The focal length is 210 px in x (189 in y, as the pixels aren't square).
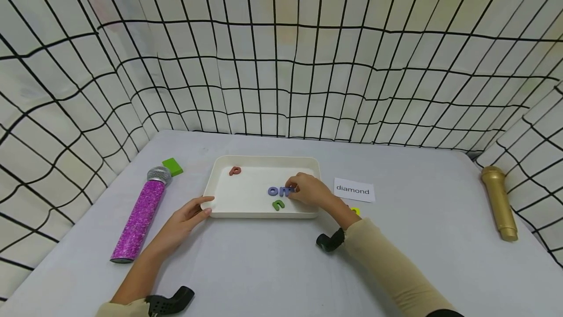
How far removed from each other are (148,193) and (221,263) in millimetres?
228

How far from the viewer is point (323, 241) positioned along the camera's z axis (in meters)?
0.421

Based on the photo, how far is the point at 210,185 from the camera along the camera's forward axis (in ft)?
1.755

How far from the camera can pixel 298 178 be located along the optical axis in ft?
1.538

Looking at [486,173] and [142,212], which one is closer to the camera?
[142,212]

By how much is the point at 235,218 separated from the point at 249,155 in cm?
20.4

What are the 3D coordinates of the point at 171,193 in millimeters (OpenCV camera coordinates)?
(-285, 93, 509)

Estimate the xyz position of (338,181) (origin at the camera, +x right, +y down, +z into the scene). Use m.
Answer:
(0.127, 0.068, 0.571)

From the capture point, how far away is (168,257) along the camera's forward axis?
382mm

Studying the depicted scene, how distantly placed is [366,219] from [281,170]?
26.8 cm

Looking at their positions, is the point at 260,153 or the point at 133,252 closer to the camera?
the point at 133,252

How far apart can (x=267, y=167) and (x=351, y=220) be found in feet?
0.925

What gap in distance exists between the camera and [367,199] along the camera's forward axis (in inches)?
21.14

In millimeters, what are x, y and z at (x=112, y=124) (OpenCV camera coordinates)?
(-426, -89, 511)

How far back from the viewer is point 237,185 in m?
0.539

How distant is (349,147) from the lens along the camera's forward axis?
2.224ft

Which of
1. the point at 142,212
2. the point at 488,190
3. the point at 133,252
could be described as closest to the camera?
the point at 133,252

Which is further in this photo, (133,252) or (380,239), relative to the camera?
(133,252)

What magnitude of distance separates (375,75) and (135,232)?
25.83 inches

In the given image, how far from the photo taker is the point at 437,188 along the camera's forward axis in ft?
1.836

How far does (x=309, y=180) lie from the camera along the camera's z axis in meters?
0.458

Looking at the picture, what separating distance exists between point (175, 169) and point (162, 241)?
24.1 centimetres

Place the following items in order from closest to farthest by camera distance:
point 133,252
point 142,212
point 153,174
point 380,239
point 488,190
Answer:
point 380,239 < point 133,252 < point 142,212 < point 153,174 < point 488,190
